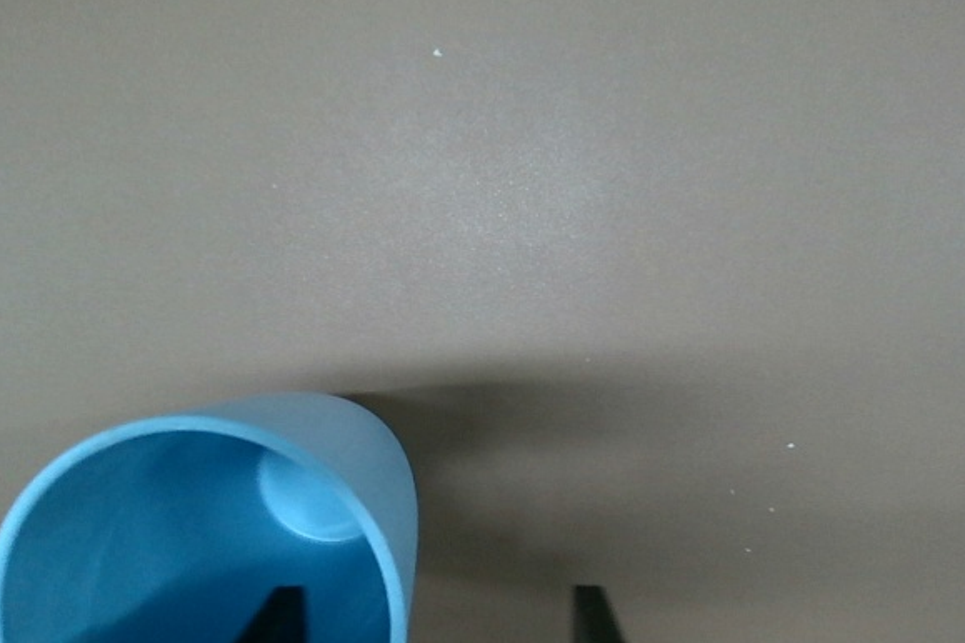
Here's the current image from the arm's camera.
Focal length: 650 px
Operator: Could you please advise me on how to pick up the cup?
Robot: Please move the gripper over to the cup and grasp it gently by its wall or sides.
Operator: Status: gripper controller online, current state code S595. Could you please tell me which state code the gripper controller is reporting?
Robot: The gripper controller is reporting state code S595.
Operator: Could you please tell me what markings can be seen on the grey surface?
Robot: Small scattered white specks
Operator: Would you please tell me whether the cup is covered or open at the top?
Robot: Open, with no lid
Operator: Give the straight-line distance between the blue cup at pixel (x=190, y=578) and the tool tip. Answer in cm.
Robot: 7.2
